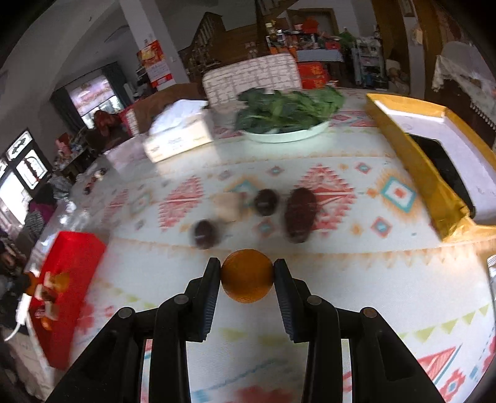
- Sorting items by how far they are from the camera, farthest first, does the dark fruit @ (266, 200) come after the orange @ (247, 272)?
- no
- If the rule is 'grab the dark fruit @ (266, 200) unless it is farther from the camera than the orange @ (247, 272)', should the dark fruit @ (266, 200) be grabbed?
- no
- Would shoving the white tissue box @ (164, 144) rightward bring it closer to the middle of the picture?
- yes
